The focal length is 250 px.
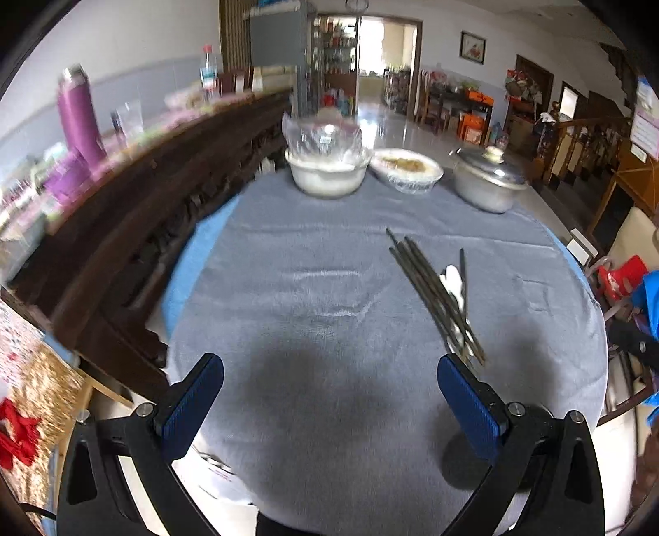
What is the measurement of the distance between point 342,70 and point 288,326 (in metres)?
4.592

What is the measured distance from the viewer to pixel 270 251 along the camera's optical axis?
0.394 meters

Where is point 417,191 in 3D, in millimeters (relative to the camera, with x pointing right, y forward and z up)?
(204, 533, 213)

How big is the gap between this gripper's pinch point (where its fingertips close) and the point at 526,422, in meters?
0.101

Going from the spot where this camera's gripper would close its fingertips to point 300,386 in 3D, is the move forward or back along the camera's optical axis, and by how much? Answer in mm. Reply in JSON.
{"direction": "forward", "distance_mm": 126}

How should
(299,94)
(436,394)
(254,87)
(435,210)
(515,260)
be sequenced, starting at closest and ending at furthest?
(436,394)
(515,260)
(435,210)
(254,87)
(299,94)

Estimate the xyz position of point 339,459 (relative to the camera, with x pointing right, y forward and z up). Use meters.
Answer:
(0.010, 0.205, -0.172)

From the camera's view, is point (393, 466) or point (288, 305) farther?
point (288, 305)

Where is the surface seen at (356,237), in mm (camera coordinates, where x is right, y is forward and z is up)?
(45, 419, 77)

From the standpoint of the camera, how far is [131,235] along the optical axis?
0.863ft

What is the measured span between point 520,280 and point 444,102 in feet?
13.692

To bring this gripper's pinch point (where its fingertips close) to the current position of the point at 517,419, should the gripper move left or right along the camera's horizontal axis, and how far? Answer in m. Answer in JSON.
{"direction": "right", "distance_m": 0.063}

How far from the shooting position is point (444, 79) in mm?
2797

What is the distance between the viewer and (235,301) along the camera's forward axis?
0.328 meters

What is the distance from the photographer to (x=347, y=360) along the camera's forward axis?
0.908ft

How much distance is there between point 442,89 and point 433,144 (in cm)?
120.5

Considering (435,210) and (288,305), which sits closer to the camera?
(288,305)

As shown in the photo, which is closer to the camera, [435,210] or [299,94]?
[435,210]

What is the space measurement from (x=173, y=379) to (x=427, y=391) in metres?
0.301

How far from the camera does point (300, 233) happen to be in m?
0.423

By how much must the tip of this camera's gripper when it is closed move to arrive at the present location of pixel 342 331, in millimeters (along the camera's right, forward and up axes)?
(17, 172, -23)

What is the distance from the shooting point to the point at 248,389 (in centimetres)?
25.1

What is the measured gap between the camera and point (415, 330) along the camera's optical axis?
0.995ft

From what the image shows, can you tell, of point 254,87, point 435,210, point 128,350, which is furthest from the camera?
point 254,87

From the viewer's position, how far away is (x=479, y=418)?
2.67 inches

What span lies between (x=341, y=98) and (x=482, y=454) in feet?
14.583

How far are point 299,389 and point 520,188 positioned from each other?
1.979 feet
